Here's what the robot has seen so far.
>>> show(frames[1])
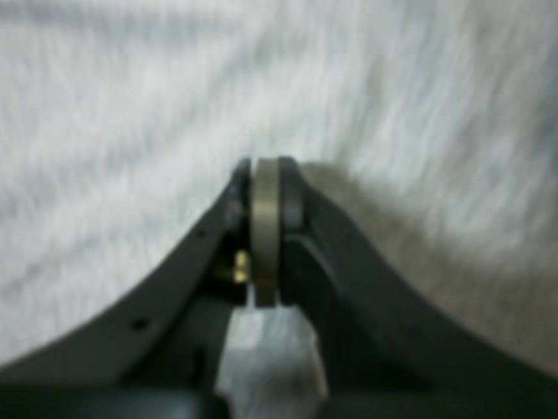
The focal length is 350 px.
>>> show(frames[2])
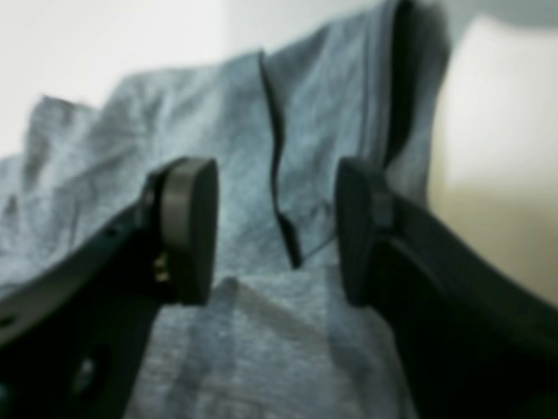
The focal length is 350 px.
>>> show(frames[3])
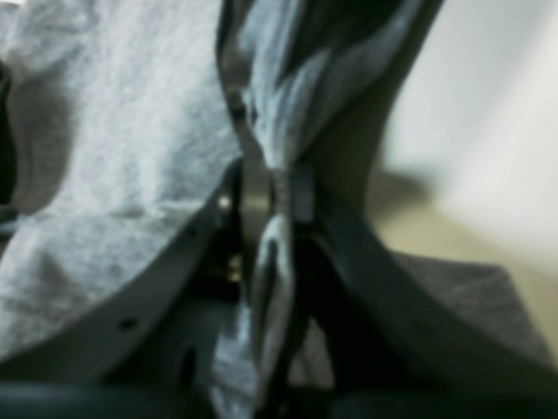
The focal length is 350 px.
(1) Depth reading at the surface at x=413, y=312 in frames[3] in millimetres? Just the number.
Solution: 63
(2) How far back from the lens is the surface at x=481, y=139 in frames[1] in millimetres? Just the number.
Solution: 125
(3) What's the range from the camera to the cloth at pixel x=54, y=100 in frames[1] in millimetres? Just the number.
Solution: 162
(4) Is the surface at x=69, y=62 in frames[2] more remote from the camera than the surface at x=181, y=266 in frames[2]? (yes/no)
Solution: Yes.
